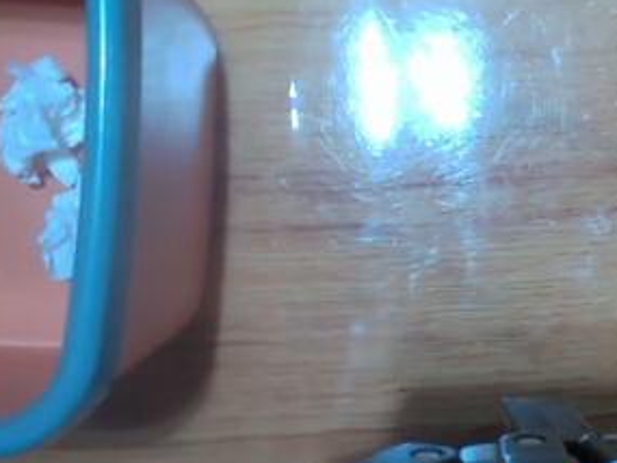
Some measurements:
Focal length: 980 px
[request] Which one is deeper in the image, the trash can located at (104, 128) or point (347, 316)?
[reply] Point (347, 316), it's more distant.
